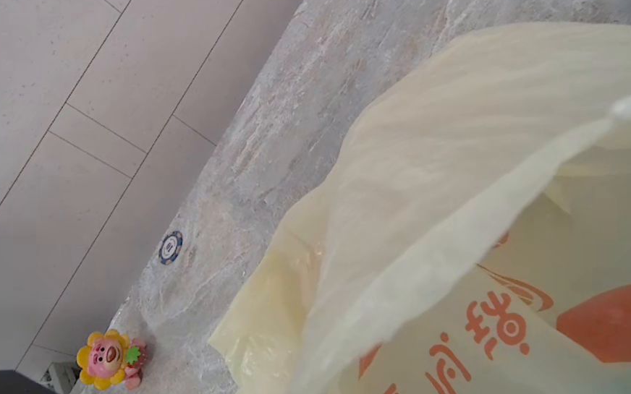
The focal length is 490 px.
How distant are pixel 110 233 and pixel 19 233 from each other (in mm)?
109

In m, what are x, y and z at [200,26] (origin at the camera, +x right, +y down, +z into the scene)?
(-0.159, -0.218, 0.639)

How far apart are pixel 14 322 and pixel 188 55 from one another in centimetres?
38.7

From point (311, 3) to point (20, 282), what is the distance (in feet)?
1.63

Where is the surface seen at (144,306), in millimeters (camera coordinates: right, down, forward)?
(-210, 122, 595)

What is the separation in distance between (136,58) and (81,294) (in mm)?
304

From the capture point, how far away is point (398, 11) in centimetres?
51.8

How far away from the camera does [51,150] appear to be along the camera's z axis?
1.902 feet

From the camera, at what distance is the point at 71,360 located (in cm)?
67.1

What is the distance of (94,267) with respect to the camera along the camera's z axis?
65.3 centimetres

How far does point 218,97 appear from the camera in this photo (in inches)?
27.07

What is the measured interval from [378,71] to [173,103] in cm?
30.2

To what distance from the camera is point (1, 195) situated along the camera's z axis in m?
0.56

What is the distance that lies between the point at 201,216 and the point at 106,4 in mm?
269

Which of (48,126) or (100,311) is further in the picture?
(100,311)

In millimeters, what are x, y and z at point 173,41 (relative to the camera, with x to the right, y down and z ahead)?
(-192, -195, 625)

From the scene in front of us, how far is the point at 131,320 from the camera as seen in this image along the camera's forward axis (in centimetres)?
60.0

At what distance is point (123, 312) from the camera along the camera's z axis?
2.011ft

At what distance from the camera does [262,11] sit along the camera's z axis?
0.68 m
